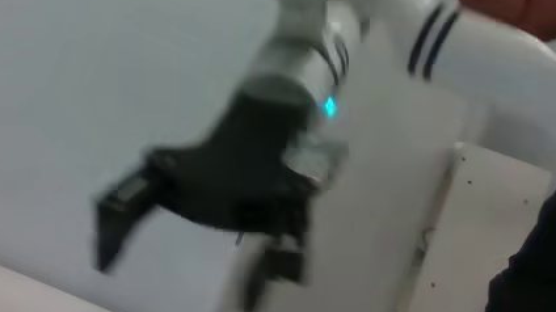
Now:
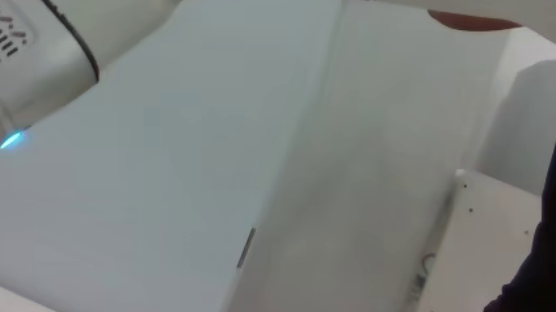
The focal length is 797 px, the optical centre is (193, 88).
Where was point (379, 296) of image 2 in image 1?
[381, 271]
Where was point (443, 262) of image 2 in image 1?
[443, 236]
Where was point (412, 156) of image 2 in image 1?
[410, 133]
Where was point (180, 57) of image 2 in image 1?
[176, 43]
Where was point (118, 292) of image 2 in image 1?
[122, 272]
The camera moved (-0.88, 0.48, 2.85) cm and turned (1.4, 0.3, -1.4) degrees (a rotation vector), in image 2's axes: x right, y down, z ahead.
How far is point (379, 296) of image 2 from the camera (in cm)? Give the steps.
Match in image 1: (381, 271)
Lens distortion: small
Without the rotation = (381, 271) rotated by (-1.4, -0.3, 1.4) degrees = (373, 296)
Disparity in x = 373 - 379 = -6 px, too small to triangulate
Depth by eye ≈ 186.6 cm
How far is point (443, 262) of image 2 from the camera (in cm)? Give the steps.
Match in image 1: (443, 236)
Lens distortion: small
Without the rotation = (443, 236) rotated by (-1.4, -0.3, 1.4) degrees = (436, 262)
Disparity in x = 436 - 443 = -7 px, too small to triangulate
Depth by eye ≈ 188.5 cm
